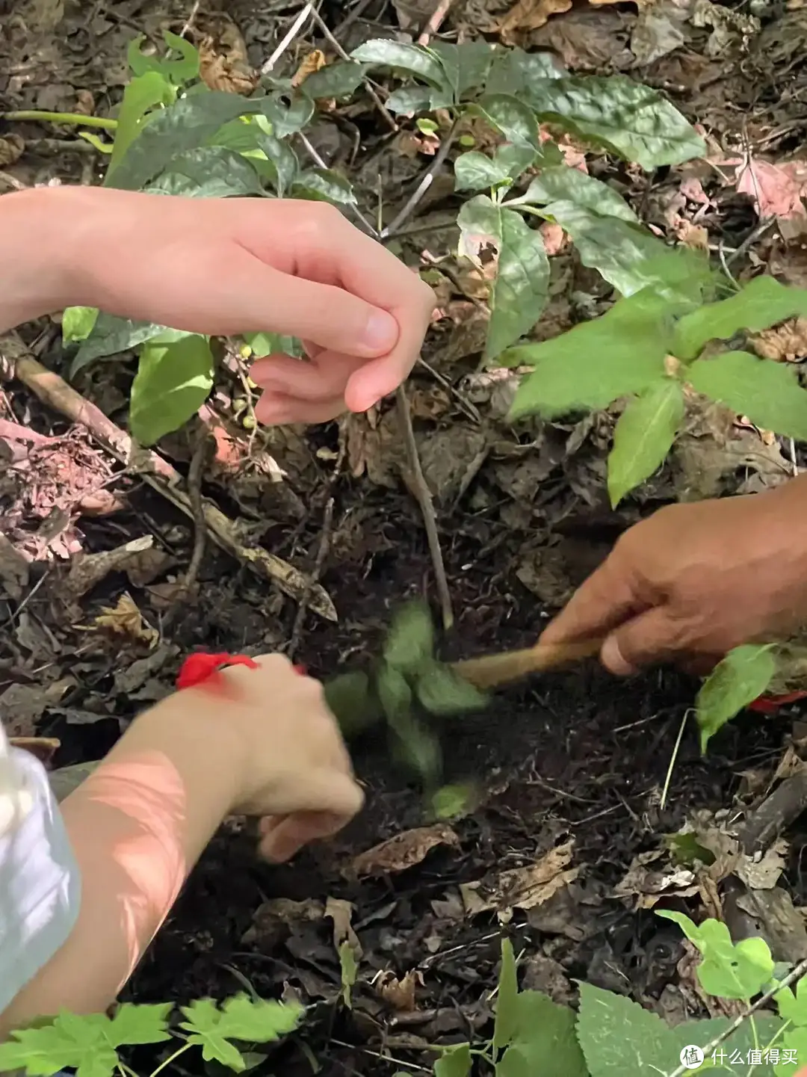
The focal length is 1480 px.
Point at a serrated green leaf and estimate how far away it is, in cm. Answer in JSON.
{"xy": [617, 119], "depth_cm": 75.0}
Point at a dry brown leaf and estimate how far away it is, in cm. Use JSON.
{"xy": [521, 884], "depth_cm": 72.5}
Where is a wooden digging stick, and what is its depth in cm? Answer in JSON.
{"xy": [524, 662], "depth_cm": 79.4}
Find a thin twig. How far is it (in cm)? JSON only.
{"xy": [426, 506], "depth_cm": 82.7}
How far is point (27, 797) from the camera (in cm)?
59.7
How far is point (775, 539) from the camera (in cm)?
68.7
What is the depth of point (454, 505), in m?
0.857
